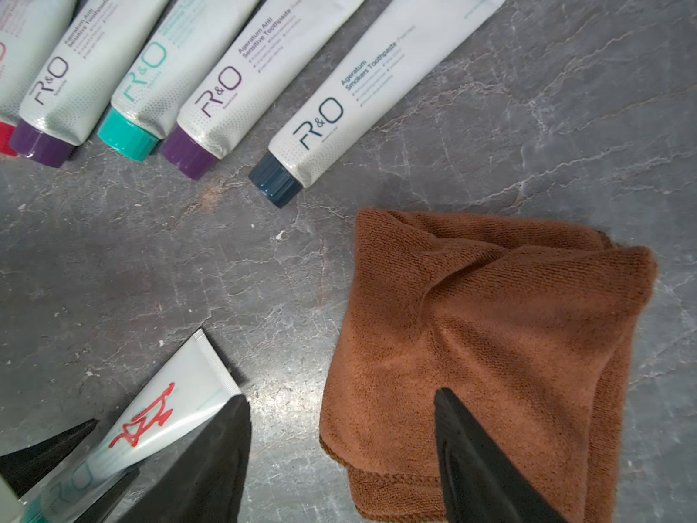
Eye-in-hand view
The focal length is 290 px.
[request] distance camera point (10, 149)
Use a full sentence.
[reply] The camera's distance to point (10, 149) comes out to 19.5 cm.
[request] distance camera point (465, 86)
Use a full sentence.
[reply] The camera's distance to point (465, 86) comes out to 17.6 cm.
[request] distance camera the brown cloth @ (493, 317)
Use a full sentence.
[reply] The camera's distance to the brown cloth @ (493, 317) comes out to 16.0 cm.
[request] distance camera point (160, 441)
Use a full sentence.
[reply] The camera's distance to point (160, 441) comes out to 20.5 cm.
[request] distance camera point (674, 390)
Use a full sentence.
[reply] The camera's distance to point (674, 390) comes out to 17.4 cm.
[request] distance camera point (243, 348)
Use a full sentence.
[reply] The camera's distance to point (243, 348) comes out to 19.9 cm.
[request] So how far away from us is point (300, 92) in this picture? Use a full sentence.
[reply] Point (300, 92) sits 18.6 cm from the camera.
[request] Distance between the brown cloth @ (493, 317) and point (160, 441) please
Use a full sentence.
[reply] The vector from the brown cloth @ (493, 317) to point (160, 441) has a length of 23.4 cm.
